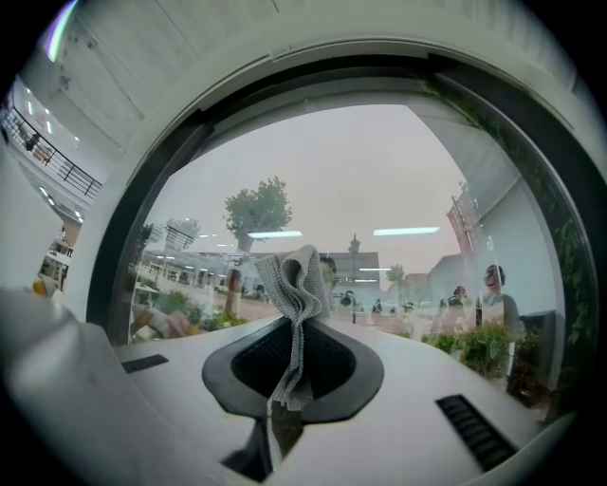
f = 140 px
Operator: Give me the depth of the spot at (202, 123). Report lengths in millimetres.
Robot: 782
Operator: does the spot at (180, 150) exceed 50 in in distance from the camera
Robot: No
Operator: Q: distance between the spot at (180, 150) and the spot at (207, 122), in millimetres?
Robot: 353
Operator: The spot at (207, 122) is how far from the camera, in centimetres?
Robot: 81
